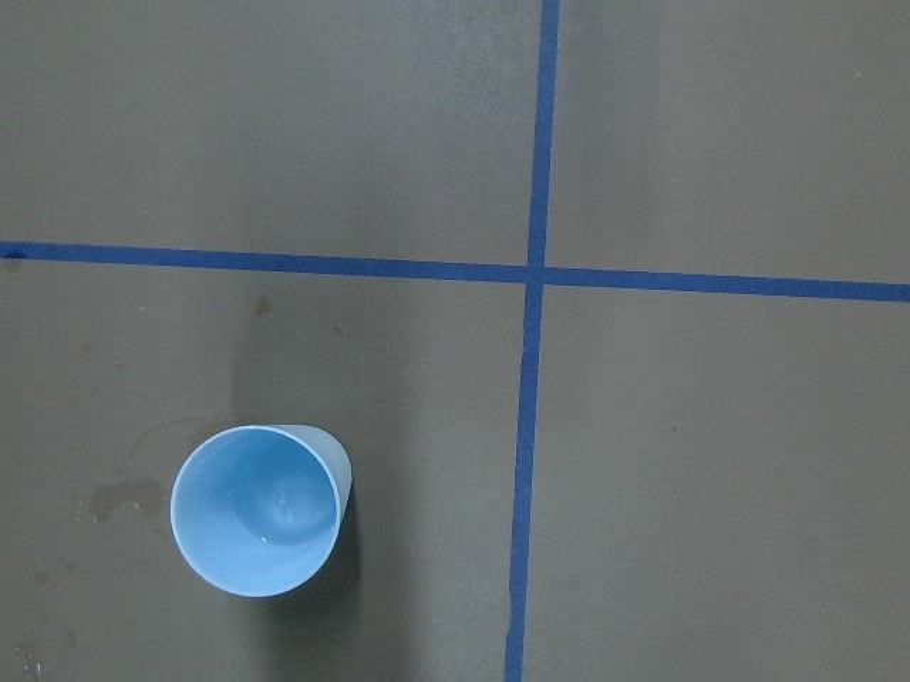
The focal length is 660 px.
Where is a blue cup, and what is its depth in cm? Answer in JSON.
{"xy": [260, 490], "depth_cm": 36.7}
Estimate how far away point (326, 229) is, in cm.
37.6
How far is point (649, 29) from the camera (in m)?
0.372
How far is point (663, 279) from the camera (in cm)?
37.2
